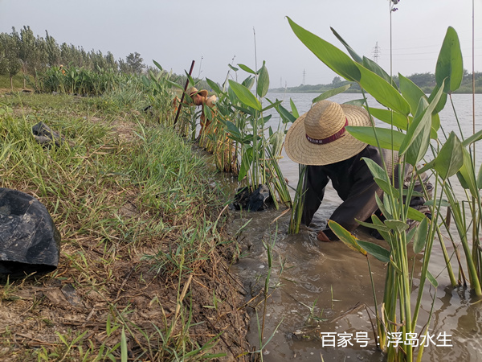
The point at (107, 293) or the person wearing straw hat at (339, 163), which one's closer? That would be the point at (107, 293).
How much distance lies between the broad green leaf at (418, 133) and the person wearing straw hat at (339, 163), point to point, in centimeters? It's about 106.1 cm.
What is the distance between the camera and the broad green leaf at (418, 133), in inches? Maybe 56.4 in.
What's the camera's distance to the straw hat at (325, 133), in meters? The straw hat at (325, 133) sits about 2.266 m away.
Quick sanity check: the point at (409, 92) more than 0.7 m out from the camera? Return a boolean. True
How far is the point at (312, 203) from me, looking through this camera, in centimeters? Roughly 267.7 cm from the viewpoint.
